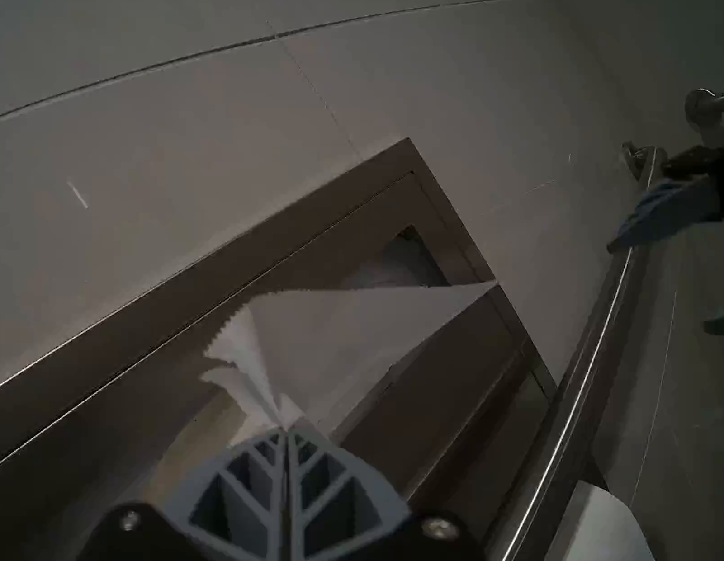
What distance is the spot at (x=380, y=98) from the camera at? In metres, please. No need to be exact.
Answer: approx. 0.39 m
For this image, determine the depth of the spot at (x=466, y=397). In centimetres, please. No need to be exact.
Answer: approx. 34 cm
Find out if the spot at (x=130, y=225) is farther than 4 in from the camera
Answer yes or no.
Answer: yes
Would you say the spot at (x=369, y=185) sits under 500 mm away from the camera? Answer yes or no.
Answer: yes
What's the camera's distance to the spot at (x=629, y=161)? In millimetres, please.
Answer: approx. 833 mm
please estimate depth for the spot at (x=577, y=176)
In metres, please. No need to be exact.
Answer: approx. 0.64 m
